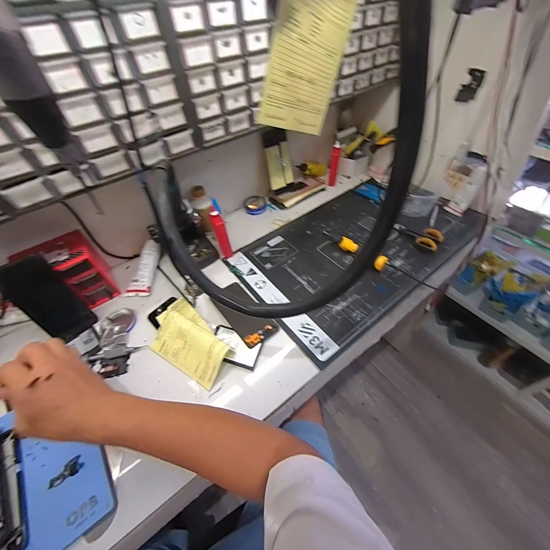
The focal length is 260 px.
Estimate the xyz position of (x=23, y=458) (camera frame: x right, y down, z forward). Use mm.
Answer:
(-357, 260, 362)

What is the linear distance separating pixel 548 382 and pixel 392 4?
1.272m

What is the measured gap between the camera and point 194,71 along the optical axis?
37.8 cm

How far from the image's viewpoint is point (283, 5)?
234 mm

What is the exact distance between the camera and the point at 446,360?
3.717 feet

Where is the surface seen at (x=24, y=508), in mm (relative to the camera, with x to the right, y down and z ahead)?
(-318, 297, 324)

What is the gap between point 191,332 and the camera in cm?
44.5

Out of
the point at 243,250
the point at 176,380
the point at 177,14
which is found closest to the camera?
the point at 177,14

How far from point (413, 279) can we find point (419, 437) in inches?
33.47

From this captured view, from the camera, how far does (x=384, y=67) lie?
2.011 ft

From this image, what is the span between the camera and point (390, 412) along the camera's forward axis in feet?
3.508

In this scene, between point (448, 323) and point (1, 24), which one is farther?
point (448, 323)

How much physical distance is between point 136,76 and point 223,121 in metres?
0.144

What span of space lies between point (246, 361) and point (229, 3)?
53.6 centimetres

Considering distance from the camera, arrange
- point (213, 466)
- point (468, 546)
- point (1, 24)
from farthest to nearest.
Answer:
point (468, 546), point (213, 466), point (1, 24)

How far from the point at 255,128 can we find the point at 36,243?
1.516ft

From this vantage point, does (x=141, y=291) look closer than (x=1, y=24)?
No

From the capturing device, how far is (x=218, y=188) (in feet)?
2.340

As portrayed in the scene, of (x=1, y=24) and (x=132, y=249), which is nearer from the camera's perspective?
(x=1, y=24)

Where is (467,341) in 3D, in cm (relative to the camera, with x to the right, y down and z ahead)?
(88.7, 30.8, 117.6)

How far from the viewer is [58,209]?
1.442 ft

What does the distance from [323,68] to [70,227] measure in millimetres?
517

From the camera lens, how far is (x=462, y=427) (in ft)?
3.288
